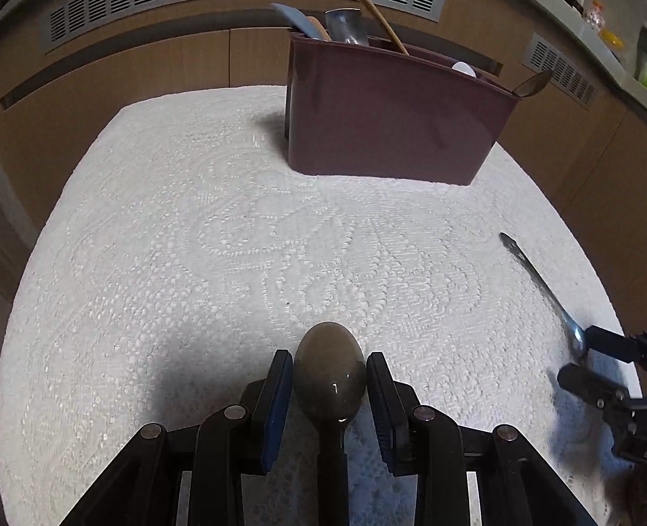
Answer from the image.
Q: depth of the spot at pixel <441, 300>
[A] 29.7 centimetres [B] 15.8 centimetres
A: [B] 15.8 centimetres
Q: Find the distance between the spot at pixel <278, 247> and the camera.
[A] 16.4 centimetres [B] 10.0 centimetres [C] 26.9 centimetres [D] 44.0 centimetres
A: [A] 16.4 centimetres
Q: hey which is further back, the spot at pixel <224, 179> or the spot at pixel <411, 444>
[A] the spot at pixel <411, 444> [B] the spot at pixel <224, 179>
A: [B] the spot at pixel <224, 179>
